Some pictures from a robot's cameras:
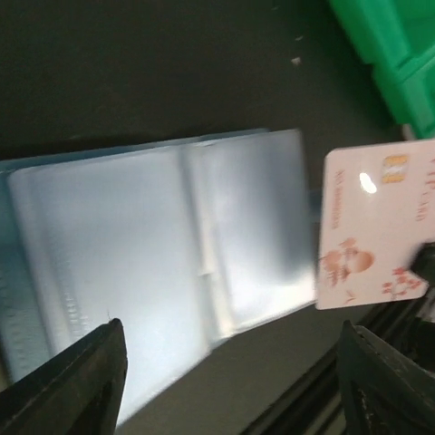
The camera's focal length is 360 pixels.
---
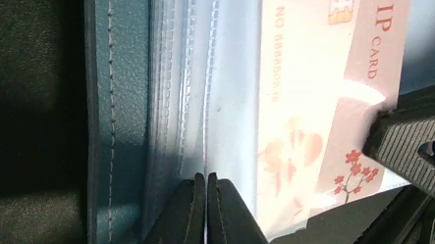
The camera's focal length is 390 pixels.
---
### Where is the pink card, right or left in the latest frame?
right

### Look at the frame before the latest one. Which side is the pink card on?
right

